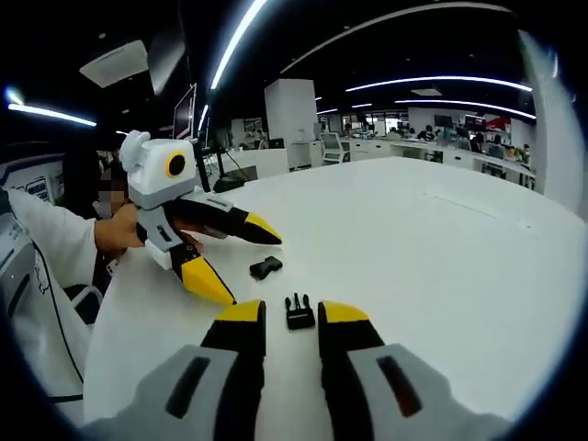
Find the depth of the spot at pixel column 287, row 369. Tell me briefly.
The camera is separated from the spot at pixel column 287, row 369 by 0.094 m.
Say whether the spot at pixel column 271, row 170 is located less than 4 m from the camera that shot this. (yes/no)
Yes.
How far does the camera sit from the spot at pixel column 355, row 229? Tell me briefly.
Along the camera's viewing axis, the spot at pixel column 355, row 229 is 0.246 m out.
